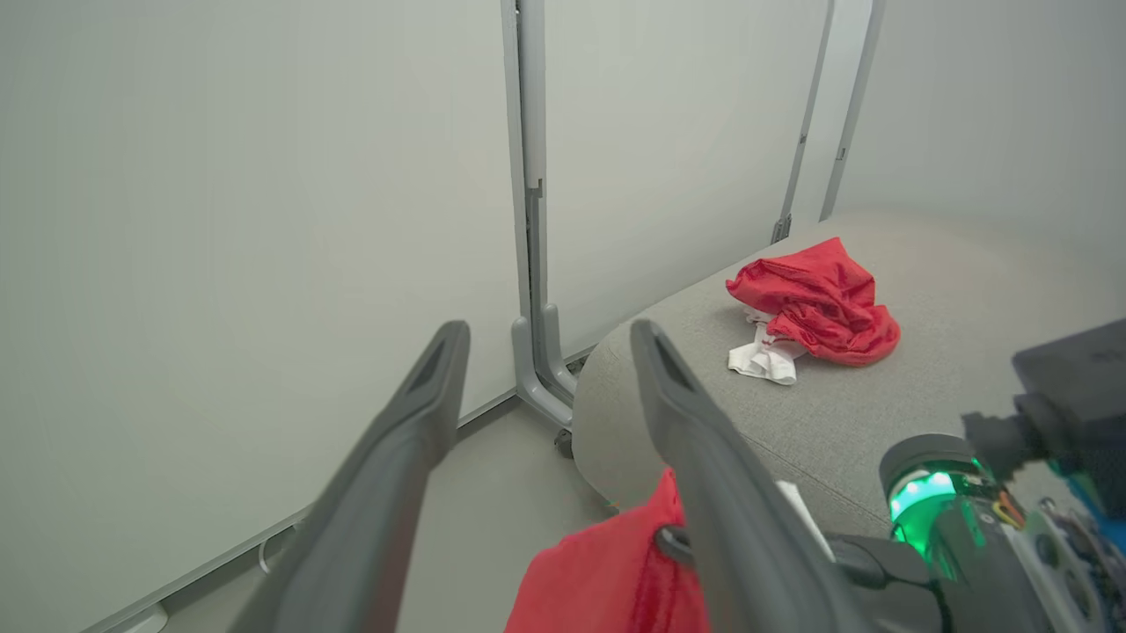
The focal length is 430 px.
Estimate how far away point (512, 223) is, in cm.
76.1
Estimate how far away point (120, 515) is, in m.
0.498
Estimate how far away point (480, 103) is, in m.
0.643
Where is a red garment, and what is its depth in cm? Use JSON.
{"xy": [811, 287], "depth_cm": 49.5}
